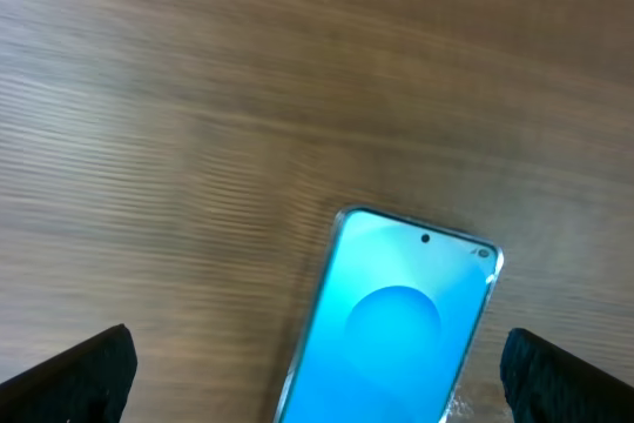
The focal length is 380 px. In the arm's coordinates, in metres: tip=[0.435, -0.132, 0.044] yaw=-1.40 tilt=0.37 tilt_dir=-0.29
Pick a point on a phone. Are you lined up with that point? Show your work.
Phone: pixel (411, 270)
Going straight down, the gripper lands at: (297, 280)
Error right in the image ≈ 0.043 m
Error up in the image ≈ 0.005 m
Image right, in the arm's axes = (cos(yaw), sin(yaw)) = (cos(-1.40), sin(-1.40)) = (0.170, -0.985)
Image up, in the arm's axes = (-sin(yaw), cos(yaw)) = (0.985, 0.170)
Move = error right × image right + error up × image up = 0.043 × (0.170, -0.985) + 0.005 × (0.985, 0.170) = (0.012, -0.042) m
Goal = tip + move = (0.435, -0.132) + (0.012, -0.042) = (0.447, -0.174) m
Length of the move = √(0.012² + (-0.042)²) = 0.044 m
Lined up (within 0.02 m)? 0.044 ≥ 0.02, so no
